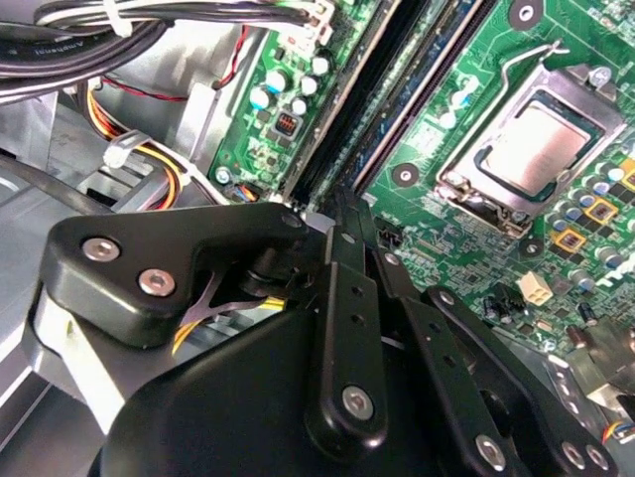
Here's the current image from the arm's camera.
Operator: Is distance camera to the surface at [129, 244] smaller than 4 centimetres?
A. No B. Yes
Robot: A
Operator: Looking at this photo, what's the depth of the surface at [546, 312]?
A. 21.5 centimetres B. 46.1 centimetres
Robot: A
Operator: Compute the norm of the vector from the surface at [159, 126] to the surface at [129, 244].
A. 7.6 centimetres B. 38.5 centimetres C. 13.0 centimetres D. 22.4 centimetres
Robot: C
